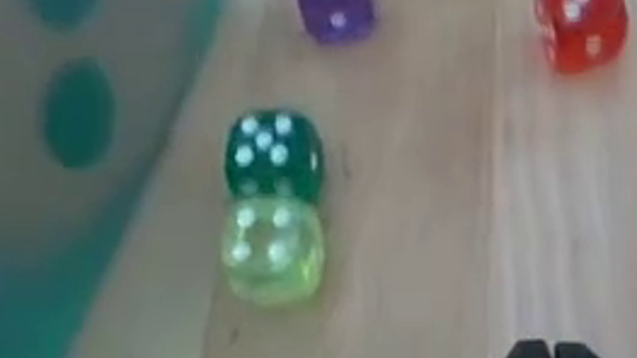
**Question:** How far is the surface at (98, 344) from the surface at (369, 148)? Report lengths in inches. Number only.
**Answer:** 2

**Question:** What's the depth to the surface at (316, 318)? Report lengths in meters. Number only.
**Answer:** 0.13

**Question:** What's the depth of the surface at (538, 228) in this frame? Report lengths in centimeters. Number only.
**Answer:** 13

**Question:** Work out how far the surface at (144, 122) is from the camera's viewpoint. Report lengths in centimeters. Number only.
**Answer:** 15

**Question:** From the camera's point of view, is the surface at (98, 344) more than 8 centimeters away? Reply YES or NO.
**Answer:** YES

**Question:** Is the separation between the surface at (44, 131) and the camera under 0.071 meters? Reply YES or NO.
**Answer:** NO

